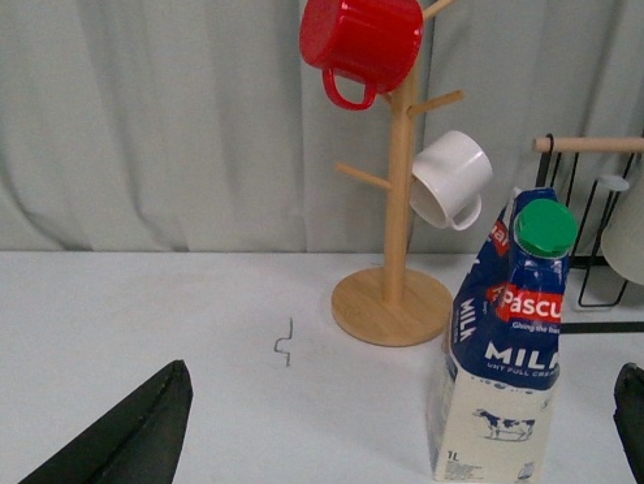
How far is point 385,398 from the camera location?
43.5cm

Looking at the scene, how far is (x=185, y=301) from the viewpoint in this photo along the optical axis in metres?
0.570

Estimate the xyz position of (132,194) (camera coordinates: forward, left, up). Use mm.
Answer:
(594, 213, 53)

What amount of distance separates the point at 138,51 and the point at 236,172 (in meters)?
0.149

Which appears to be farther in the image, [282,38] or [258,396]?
[282,38]

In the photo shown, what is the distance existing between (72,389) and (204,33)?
34.1 cm

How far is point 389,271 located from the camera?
20.10 inches

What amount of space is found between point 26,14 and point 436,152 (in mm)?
392

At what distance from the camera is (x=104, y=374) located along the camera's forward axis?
475 mm

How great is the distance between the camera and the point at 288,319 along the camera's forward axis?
53.7 centimetres

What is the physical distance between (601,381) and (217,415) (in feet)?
1.091

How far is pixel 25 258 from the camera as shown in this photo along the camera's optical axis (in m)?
0.663

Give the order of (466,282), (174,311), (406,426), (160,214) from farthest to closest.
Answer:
(160,214) > (174,311) > (406,426) > (466,282)

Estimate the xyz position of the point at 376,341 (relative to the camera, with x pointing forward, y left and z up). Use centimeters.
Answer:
(48.7, -5.2, -9.4)

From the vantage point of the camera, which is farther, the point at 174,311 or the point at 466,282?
the point at 174,311

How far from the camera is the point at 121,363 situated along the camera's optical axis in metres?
0.487

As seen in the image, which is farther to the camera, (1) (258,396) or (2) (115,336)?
(2) (115,336)

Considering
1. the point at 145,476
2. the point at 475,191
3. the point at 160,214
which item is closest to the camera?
the point at 145,476

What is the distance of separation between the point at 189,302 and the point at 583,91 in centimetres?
46.6

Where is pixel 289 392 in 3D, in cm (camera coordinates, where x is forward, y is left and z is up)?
(44.6, 2.8, -13.0)

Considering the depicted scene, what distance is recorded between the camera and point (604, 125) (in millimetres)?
525

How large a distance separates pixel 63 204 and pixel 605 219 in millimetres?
592

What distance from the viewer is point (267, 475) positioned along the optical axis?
0.373m
